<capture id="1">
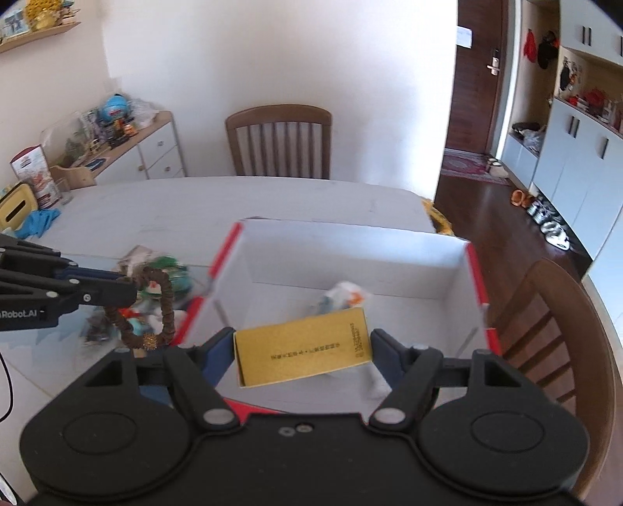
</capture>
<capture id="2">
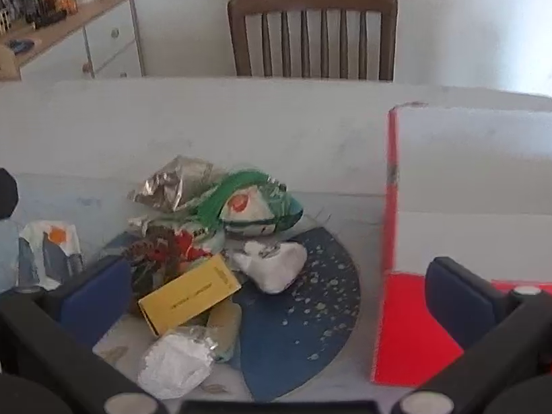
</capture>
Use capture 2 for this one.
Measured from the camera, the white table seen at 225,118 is sixty-eight centimetres away.
